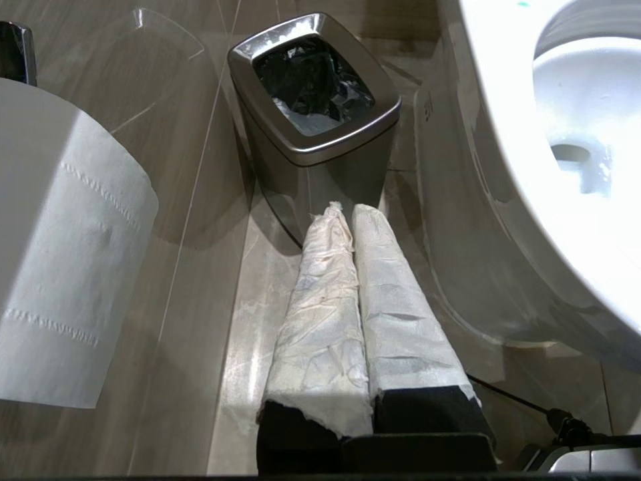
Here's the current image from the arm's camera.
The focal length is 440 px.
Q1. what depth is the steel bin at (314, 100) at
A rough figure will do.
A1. Looks like 66 cm.

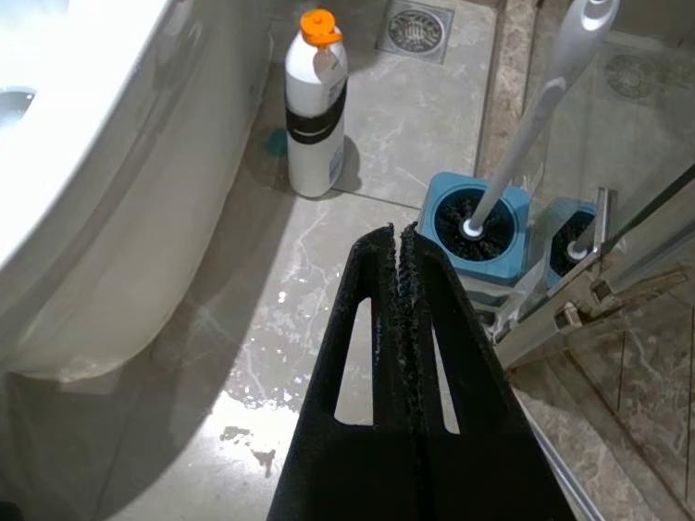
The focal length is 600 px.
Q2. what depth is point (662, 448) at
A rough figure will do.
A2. Looks like 63 cm.

